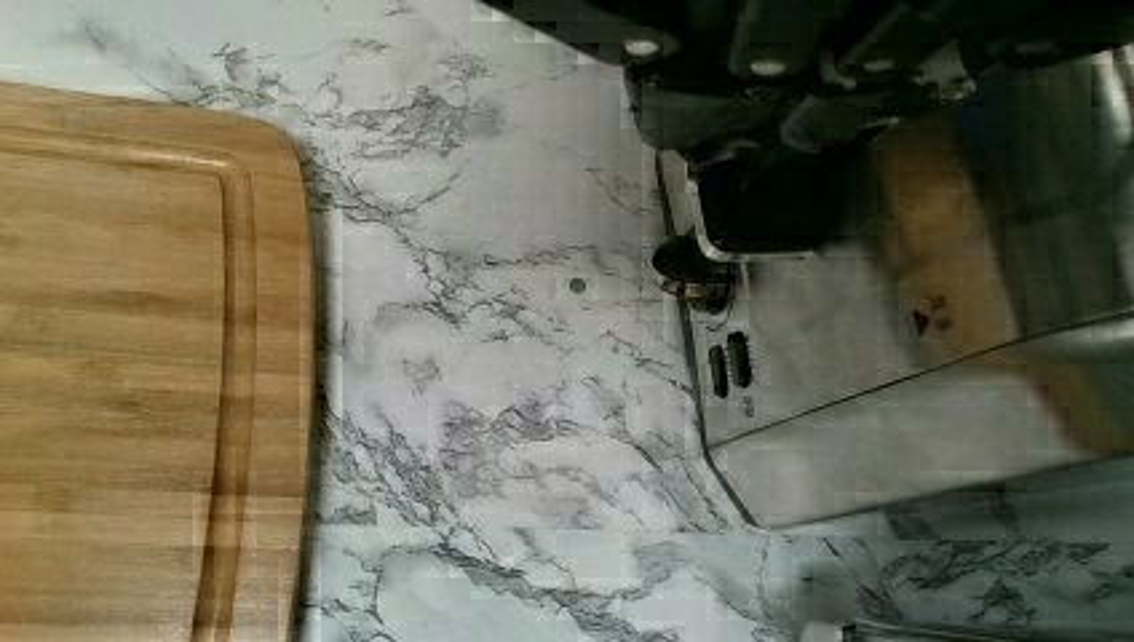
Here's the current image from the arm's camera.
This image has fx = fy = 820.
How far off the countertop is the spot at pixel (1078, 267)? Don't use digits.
seventeen centimetres

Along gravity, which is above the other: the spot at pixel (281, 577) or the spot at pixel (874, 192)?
the spot at pixel (874, 192)

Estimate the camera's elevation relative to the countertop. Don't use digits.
twenty-eight centimetres

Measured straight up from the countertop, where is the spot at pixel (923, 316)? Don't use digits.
fourteen centimetres

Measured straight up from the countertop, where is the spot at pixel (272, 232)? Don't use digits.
two centimetres

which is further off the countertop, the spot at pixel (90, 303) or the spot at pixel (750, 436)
the spot at pixel (750, 436)

